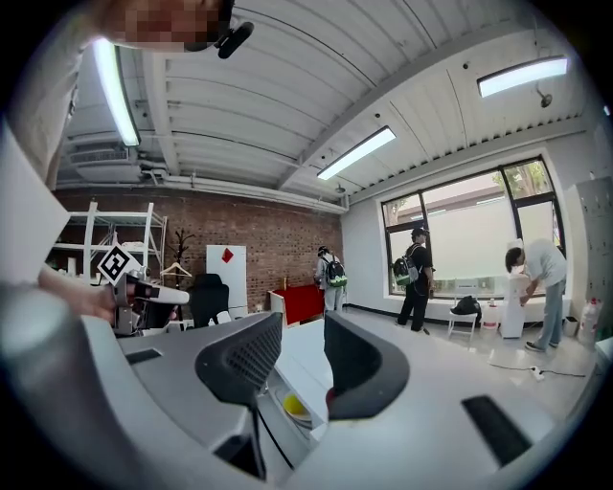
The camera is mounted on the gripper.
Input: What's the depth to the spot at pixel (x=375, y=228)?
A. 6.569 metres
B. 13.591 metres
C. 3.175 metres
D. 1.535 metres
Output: C.
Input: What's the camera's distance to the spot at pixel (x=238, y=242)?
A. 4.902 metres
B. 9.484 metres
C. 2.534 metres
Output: C.
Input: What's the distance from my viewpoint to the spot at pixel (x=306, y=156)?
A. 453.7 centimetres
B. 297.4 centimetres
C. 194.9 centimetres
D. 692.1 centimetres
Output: C.
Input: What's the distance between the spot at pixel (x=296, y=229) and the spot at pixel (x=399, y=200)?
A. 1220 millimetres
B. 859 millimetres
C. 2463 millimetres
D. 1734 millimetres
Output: C.
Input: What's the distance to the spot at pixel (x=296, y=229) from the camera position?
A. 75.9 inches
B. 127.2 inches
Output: B.
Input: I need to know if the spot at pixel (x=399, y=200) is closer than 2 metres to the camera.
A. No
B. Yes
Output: A.
